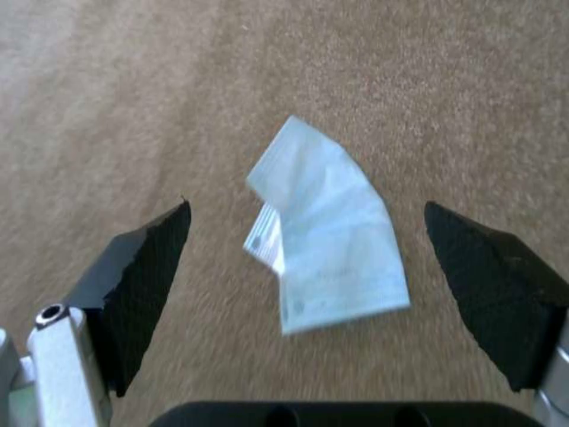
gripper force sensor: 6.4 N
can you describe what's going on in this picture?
a robot gripper is pointed down at a brown, carpet-like surface, with its two black fingers open on either side. between them lies a small, pale blue-white packet that looks bent or folded over. nothing else seems to be lying around.
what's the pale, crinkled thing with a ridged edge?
a small folded packet
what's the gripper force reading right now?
6.4 N
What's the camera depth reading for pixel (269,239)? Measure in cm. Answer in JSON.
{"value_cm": 23.6}
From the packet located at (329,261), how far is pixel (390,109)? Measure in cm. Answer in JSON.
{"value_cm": 11.1}
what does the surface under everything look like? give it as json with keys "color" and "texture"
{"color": "brown", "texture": "fuzzy, carpet-like"}
